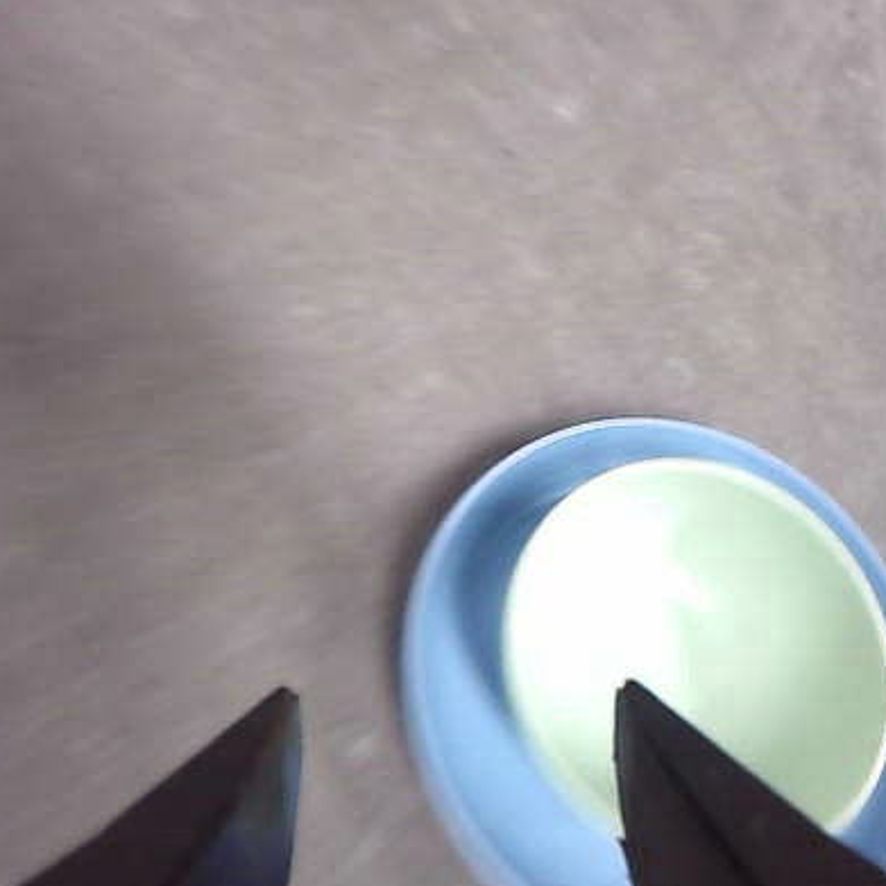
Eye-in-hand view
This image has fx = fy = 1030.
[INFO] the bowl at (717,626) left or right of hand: Right
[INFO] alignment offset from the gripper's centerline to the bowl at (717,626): 9.9 cm right, then 12.8 cm down
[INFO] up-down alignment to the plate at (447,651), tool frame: 12.0 cm down
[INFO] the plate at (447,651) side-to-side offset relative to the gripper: 0.6 cm left
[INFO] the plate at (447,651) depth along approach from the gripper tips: 21.7 cm
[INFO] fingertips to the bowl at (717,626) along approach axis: 25.1 cm
